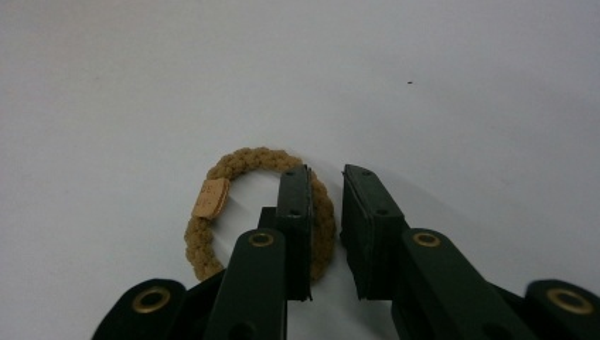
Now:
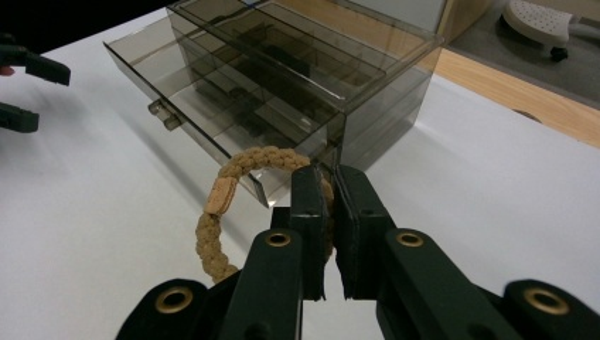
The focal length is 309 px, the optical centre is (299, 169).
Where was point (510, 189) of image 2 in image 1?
out of view
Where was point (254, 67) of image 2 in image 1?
out of view
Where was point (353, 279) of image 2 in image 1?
on the gripper
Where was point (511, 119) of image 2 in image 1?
out of view
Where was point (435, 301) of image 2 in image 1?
on the gripper
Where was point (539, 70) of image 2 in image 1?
out of view
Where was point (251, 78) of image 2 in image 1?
out of view
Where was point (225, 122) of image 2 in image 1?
out of view
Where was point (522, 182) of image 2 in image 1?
out of view
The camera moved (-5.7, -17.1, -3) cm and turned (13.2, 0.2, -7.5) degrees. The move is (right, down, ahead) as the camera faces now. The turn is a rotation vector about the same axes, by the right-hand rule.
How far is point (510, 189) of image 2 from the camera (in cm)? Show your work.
Same point in image 1: out of view, so can't triangulate
Estimated depth ≈ 28.6 cm
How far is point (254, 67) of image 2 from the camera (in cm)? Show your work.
Same point in image 1: out of view, so can't triangulate
Estimated depth ≈ 25.5 cm
